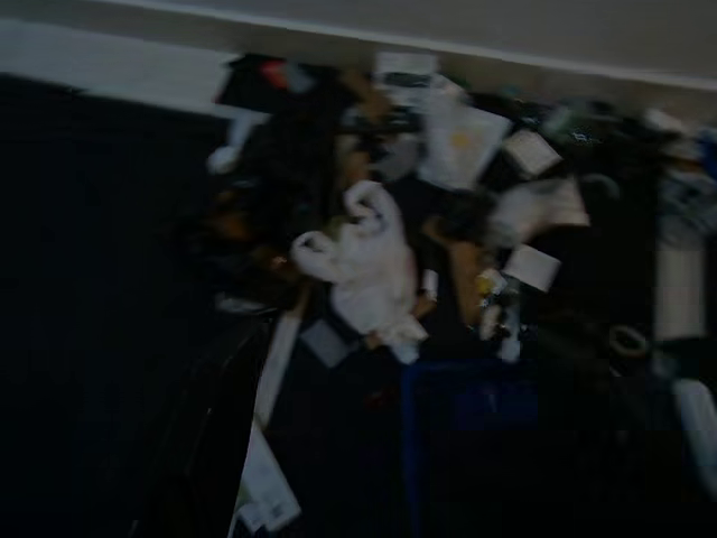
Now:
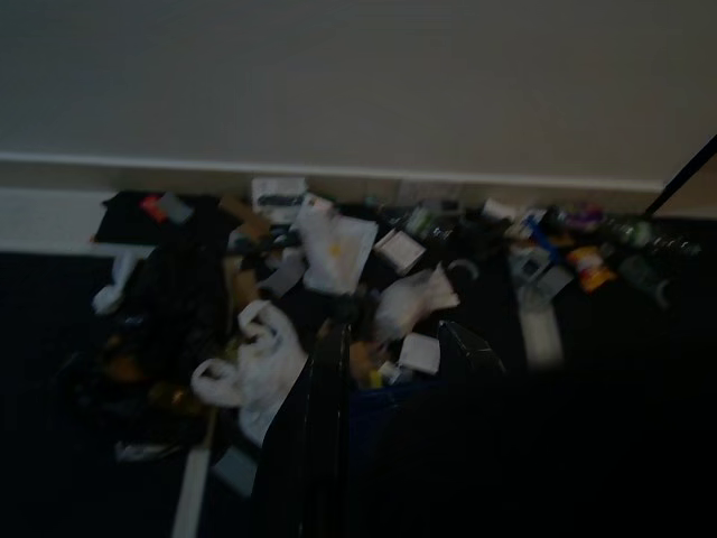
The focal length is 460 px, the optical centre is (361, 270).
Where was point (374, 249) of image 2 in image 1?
[500, 147]
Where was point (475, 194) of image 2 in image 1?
[634, 99]
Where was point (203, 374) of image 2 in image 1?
[304, 245]
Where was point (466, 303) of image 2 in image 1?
[595, 224]
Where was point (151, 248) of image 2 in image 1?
[269, 115]
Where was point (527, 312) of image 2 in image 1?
[668, 246]
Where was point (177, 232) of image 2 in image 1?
[295, 102]
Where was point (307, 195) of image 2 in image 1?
[436, 77]
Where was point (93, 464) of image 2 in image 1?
[197, 309]
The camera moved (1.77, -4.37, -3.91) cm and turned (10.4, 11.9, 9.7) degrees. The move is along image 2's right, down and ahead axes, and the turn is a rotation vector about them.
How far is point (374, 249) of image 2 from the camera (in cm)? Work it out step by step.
Same point in image 1: (500, 147)
Lens distortion: small
Without the rotation = (500, 147) rotated by (-10.4, -11.9, -9.7) degrees = (384, 224)
Shift in y = 224 - 249 = -25 px
Pixels from centre = 224 - 270 = -46 px
Depth = (focal length · move down - pixels from centre · move ahead) / shift = (460 · (-4.37) - (-46) · (-3.91)) / (-25) = (-2010.2 - 179.86) / (-25) = -2190.06 / (-25) = 87.6 cm
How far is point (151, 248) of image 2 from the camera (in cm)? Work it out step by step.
Same point in image 1: (269, 115)
Lens distortion: small
Without the rotation = (269, 115) rotated by (-10.4, -11.9, -9.7) degrees = (151, 222)
Shift in y = 222 - 248 = -26 px
Pixels from centre = 222 - 270 = -48 px
Depth = (focal length · move down - pixels from centre · move ahead) / shift = (460 · (-4.37) - (-48) · (-3.91)) / (-26) = (-2010.2 - 187.68) / (-26) = -2197.88 / (-26) = 84.5 cm
